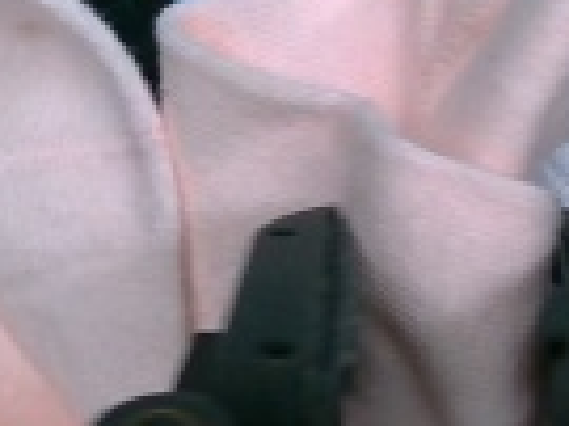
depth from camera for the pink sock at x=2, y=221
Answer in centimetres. Approximately 10.8 centimetres.
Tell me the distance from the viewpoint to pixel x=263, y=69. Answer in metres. Around 0.110 metres.
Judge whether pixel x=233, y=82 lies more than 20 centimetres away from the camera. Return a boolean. false
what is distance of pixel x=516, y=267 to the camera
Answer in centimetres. It's about 9.3 centimetres away.
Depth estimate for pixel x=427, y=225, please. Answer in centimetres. It's roughly 9.3 centimetres from the lens.
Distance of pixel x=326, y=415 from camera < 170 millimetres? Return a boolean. true
